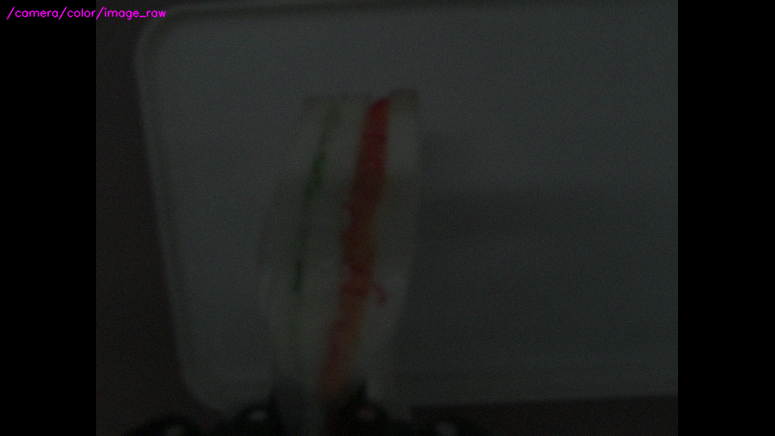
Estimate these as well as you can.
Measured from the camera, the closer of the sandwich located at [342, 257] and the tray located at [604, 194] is the sandwich.
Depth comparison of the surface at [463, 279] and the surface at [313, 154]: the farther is the surface at [463, 279].
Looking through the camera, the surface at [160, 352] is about 324 millimetres away.
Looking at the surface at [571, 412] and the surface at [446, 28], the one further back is the surface at [571, 412].
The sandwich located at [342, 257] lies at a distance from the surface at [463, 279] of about 197 millimetres.
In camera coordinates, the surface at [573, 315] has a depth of 331 millimetres.
